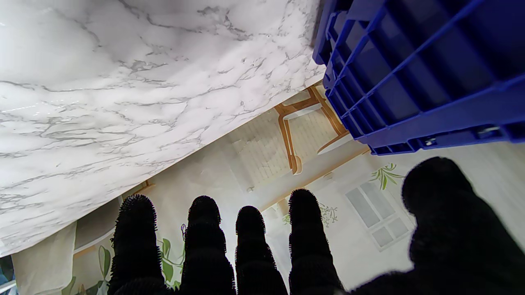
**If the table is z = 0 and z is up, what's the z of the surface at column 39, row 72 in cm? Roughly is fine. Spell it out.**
zero centimetres

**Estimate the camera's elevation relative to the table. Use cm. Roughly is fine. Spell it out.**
eleven centimetres

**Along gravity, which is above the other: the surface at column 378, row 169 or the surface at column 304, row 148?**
the surface at column 378, row 169

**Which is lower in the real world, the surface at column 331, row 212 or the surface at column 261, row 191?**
the surface at column 261, row 191

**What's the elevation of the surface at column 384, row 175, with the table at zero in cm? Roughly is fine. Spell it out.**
twenty-six centimetres

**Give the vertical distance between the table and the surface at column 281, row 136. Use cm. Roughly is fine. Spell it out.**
four centimetres

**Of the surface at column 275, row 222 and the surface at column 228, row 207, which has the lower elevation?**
the surface at column 228, row 207

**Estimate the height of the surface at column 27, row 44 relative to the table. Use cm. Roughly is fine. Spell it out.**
zero centimetres

